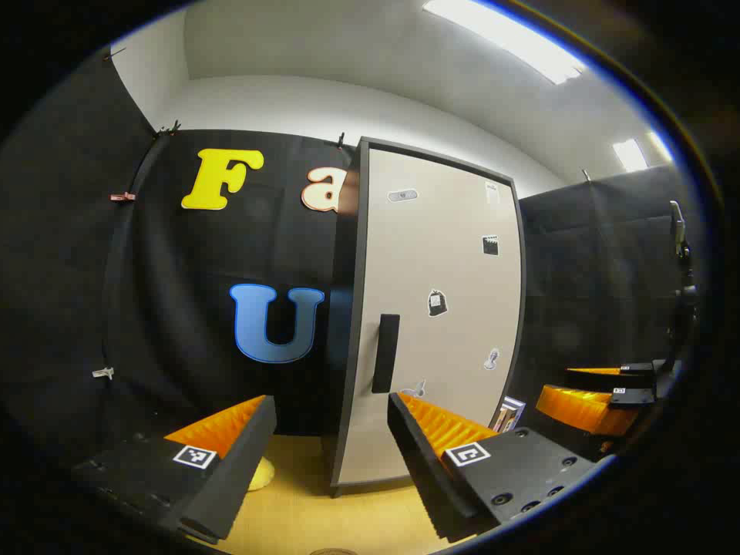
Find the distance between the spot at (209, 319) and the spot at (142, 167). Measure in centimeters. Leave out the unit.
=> 71.8
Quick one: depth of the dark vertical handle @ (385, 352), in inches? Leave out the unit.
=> 13.8
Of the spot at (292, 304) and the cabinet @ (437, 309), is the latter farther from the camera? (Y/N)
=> N.
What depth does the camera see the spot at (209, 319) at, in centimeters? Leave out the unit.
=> 67.1
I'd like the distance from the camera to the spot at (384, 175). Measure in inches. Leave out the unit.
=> 16.0
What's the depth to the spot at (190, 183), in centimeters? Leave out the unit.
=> 64.5
